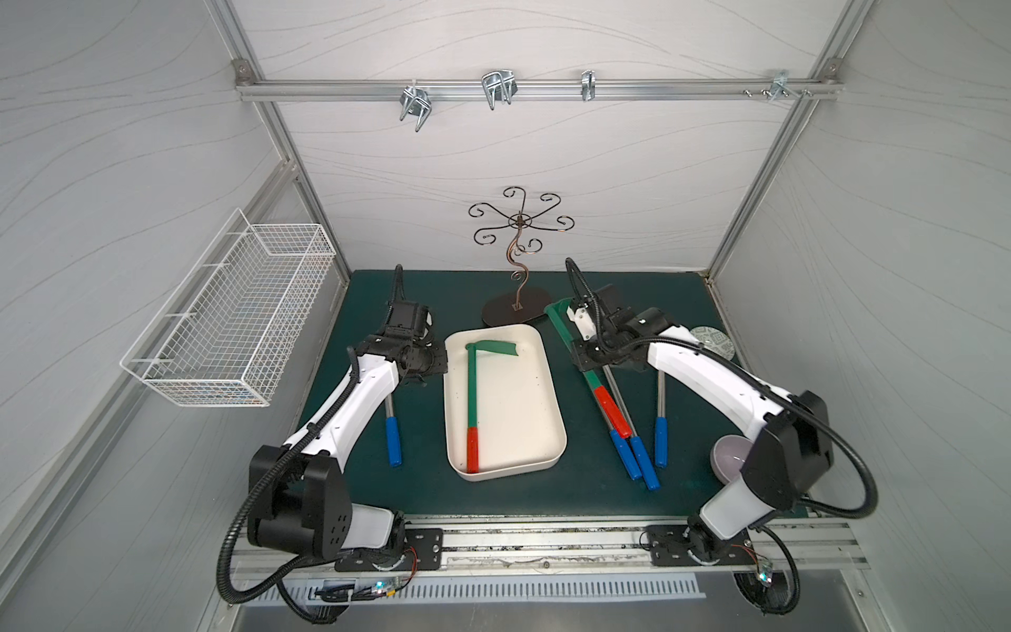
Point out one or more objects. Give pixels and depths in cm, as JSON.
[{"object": "metal jewelry tree stand", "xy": [518, 219], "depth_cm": 90.9}, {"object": "white wire basket", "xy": [263, 283], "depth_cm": 77.7}]
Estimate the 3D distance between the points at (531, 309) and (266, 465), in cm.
79.1
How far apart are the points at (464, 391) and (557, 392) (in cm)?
23.8
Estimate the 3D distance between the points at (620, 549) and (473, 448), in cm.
35.8
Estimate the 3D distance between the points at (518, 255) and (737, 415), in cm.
62.7
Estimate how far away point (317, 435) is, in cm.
45.1
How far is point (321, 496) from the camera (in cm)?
41.3
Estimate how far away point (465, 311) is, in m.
1.12
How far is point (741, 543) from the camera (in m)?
0.76
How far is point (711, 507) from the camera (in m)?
0.64
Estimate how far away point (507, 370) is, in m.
1.02
